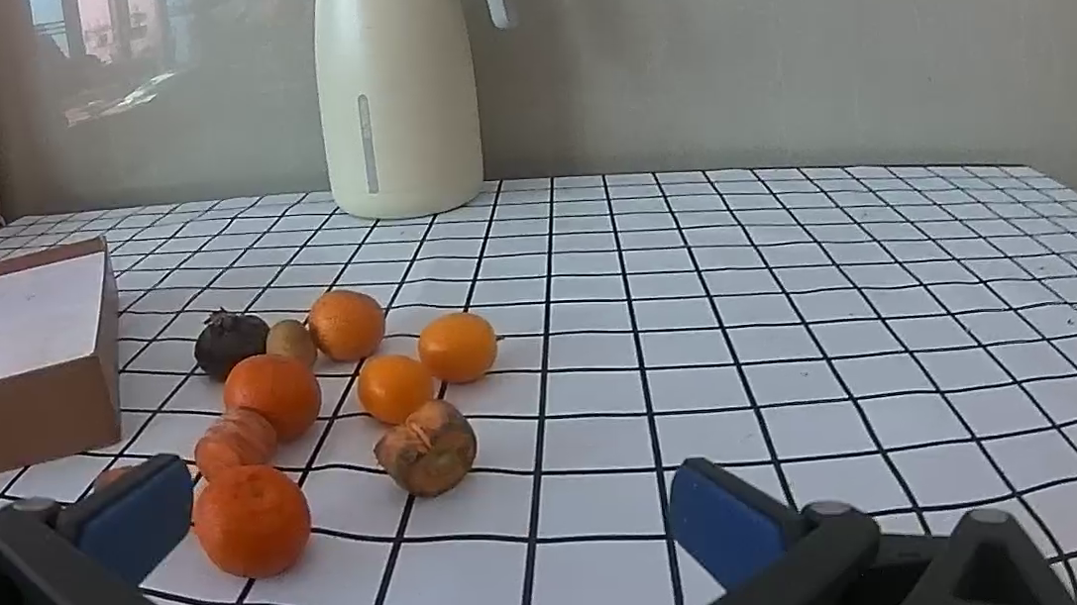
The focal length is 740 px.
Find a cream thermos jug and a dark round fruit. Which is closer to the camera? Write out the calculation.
Cream thermos jug: at (393, 64), depth ≈ 55.8 cm
Dark round fruit: at (234, 337), depth ≈ 37.2 cm
Depths: 37.2 < 55.8
Answer: dark round fruit
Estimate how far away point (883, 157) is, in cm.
63.7
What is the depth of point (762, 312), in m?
0.379
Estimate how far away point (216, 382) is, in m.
0.373
